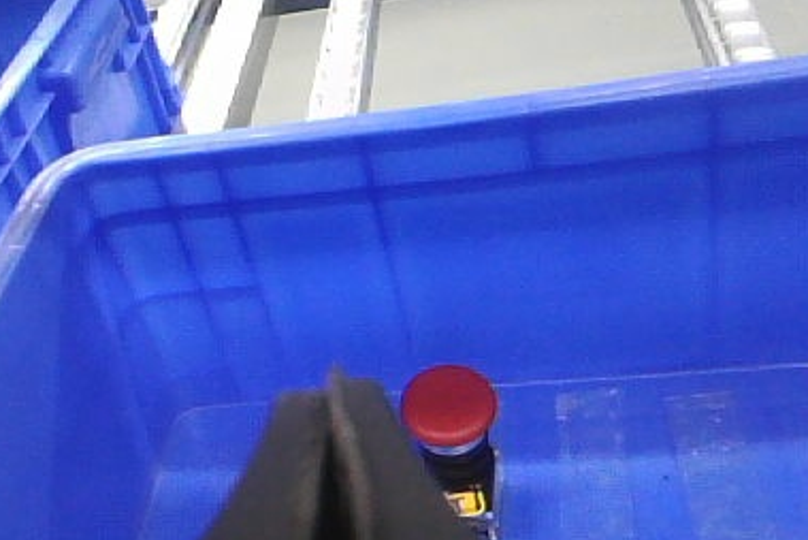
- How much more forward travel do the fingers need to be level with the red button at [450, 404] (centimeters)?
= 26.4
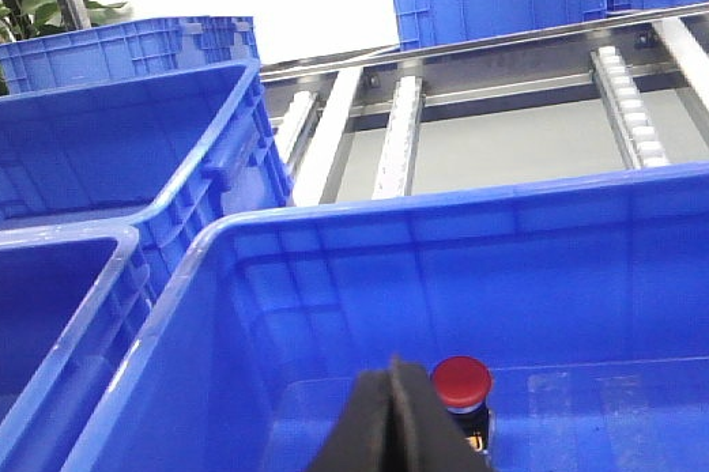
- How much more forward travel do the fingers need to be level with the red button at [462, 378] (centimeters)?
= 26.7
